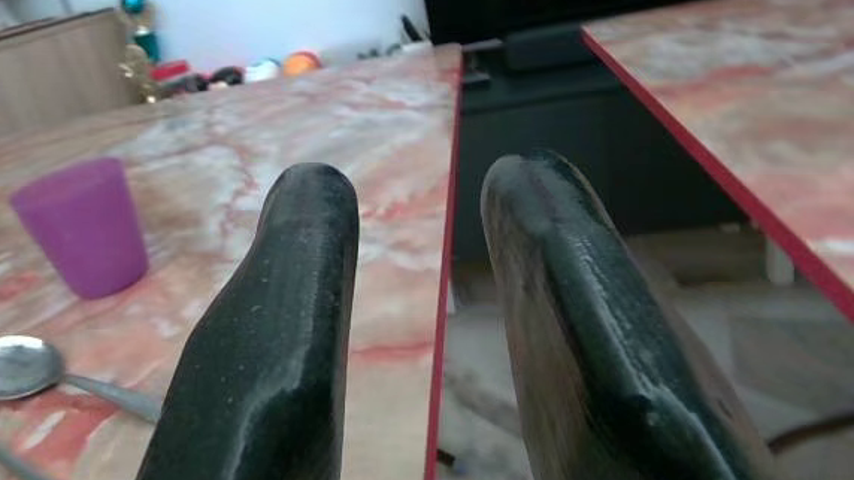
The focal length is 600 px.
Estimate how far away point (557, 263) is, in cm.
7.0
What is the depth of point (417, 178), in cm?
48.3
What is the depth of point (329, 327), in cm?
6.3
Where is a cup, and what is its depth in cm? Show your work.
Pixel: (79, 213)
Edge pixels: (62, 171), (107, 294)
Apparent size = √((107 − 62)² + (294 − 171)²) = 131 px
Physical size ≈ 8.8 cm
Distance = focal length × physical size / apparent size = 600 × 8.8 / 131 = 40.3 cm
